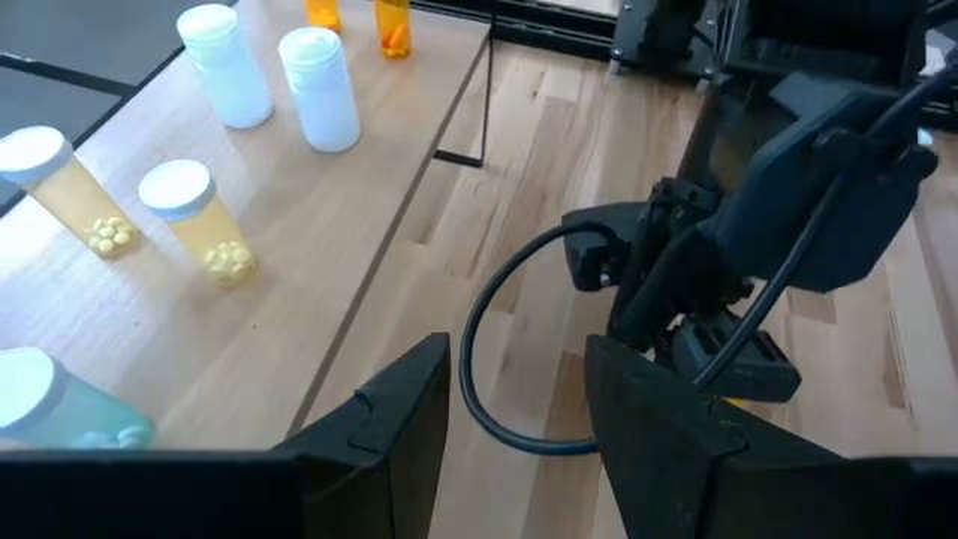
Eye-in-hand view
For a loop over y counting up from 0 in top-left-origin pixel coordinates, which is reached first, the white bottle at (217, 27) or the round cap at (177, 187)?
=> the white bottle
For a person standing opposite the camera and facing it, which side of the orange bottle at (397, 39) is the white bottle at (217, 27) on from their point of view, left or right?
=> right
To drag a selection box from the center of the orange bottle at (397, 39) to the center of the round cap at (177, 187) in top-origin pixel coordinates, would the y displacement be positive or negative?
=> positive
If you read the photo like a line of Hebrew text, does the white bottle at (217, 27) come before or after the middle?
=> after
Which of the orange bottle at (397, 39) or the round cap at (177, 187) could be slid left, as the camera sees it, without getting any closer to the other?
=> the round cap
